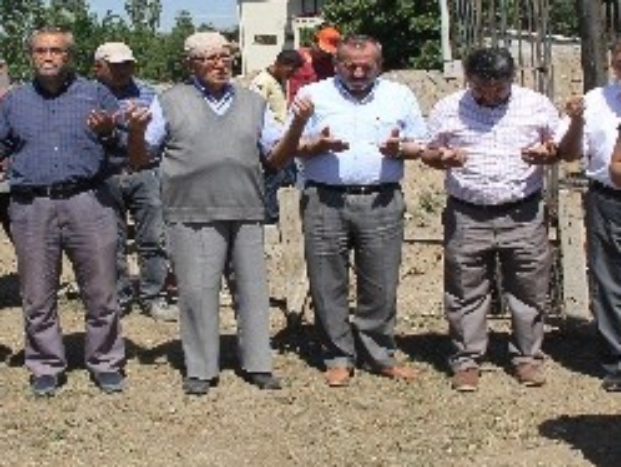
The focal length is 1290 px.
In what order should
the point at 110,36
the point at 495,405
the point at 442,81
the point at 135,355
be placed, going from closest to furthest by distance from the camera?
the point at 495,405, the point at 135,355, the point at 442,81, the point at 110,36

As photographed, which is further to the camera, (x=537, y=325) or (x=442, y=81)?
(x=442, y=81)

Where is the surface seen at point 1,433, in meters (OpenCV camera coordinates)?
(-1.50, 0.97, 6.18)

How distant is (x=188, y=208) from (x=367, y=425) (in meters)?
1.47

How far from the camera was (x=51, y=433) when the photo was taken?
614 centimetres

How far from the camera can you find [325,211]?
6825 mm

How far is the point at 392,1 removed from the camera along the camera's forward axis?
127 ft

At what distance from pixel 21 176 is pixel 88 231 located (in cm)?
45

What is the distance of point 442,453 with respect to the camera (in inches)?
225

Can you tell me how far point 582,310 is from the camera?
761 centimetres

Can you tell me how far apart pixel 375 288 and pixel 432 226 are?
6.00 metres

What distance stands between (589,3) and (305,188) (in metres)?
1.92

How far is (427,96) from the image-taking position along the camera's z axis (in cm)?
2198

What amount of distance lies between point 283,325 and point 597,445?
288 centimetres

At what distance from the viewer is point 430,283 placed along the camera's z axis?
9.66 meters

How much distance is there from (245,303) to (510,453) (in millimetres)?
1753

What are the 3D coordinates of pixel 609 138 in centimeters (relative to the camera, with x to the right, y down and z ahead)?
(149, -48, 651)

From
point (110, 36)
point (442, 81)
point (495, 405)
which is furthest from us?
point (110, 36)

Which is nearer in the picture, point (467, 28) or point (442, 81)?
point (467, 28)

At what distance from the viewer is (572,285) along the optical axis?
7629 mm

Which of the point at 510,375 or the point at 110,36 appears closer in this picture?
the point at 510,375

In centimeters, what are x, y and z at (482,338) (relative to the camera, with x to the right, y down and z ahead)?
(91, 56, 692)

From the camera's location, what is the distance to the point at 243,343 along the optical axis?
6904 mm
